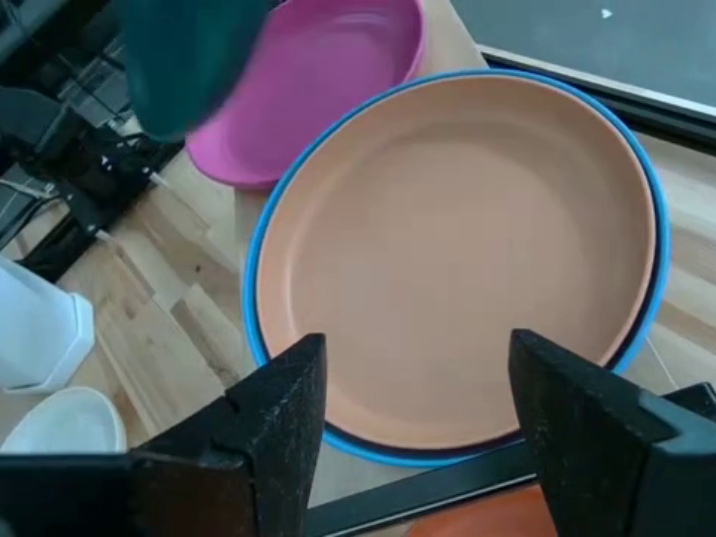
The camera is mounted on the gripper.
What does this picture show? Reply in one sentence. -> A dark gripper is held over a peach-coloured plate stacked on a blue-rimmed one, on a wooden surface.
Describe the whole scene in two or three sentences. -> A large peach plate sits on top of a blue-rimmed one on a light wooden surface, with the black fingers of a gripper in front. A magenta dish and a blurry dark teal object are near the top, and white items are at the left edge. Part of an orange object shows at the bottom, and there is dark equipment with cables at the upper left.
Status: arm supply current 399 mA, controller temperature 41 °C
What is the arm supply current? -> 399 mA
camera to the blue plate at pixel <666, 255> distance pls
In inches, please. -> roughly 6.9in
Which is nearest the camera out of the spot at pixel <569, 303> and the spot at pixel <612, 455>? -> the spot at pixel <612, 455>
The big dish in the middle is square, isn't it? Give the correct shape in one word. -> Round
